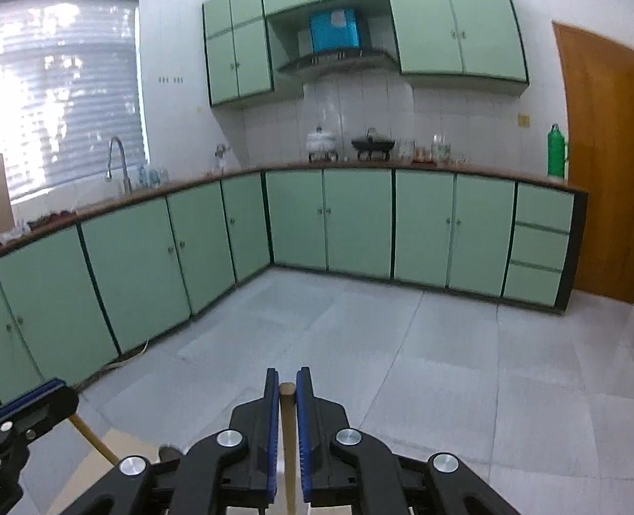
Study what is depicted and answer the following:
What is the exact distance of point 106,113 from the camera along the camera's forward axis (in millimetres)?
1517

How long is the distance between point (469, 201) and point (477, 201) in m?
0.05

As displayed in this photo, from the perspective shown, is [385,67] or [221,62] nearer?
[385,67]

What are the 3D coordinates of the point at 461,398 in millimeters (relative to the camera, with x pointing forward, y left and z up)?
(1041, -580, -526)

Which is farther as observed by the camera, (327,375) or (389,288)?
(389,288)

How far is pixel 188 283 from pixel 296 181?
3.229 feet

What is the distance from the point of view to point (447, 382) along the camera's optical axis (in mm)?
1139

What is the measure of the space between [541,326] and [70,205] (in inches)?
109.84

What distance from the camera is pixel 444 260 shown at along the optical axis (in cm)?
179.4

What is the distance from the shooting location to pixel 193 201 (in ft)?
5.32

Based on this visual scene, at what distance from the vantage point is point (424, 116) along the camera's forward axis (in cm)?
203.9

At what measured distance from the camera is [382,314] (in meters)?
1.69

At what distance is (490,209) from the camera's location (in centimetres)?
156.2

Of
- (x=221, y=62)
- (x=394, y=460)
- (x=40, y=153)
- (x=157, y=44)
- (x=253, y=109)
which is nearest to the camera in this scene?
(x=394, y=460)

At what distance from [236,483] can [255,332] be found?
5.183 feet

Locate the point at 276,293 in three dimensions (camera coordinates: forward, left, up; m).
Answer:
(1.998, 0.257, -0.229)

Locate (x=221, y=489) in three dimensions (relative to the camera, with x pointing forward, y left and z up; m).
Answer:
(0.056, 0.021, -0.054)

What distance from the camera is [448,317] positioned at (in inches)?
63.15

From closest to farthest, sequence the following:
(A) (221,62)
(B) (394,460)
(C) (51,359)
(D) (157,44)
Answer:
(B) (394,460) < (C) (51,359) < (D) (157,44) < (A) (221,62)

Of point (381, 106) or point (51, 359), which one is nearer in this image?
point (51, 359)

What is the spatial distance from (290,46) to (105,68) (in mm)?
1413

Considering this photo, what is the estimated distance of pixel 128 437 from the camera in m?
0.37

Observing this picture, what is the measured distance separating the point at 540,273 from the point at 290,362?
1.50 metres
